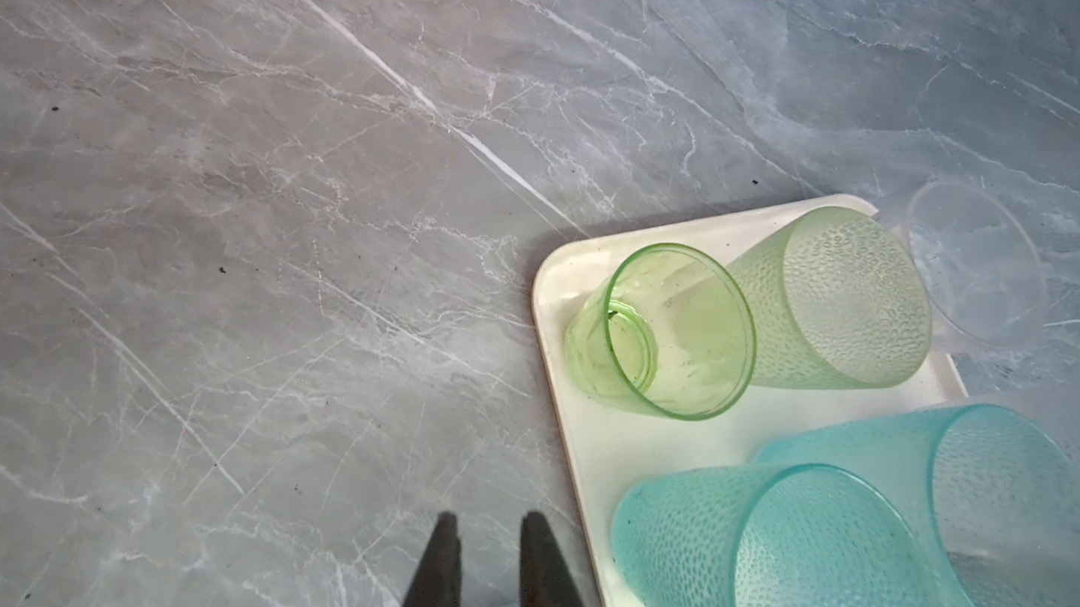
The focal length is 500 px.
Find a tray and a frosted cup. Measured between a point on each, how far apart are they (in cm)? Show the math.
Tray: at (622, 446), depth ~ 28.0 cm
Frosted cup: at (832, 285), depth ~ 22.2 cm
Difference in the image plane ~ 11.7 cm
Depth difference = 28.0 - 22.2 = 5.8 cm
Distance = sqrt(difference in the image plane**2 + depth difference**2) = sqrt(11.7**2 + 5.8**2) = 13.1 cm
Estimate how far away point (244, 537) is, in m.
0.237
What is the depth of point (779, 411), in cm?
30.5
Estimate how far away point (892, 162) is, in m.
0.391
